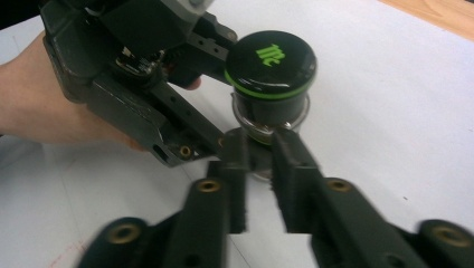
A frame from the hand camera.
Prompt: Point to the black cap, then give the depth in cm.
Response: column 271, row 61, 10.3 centimeters

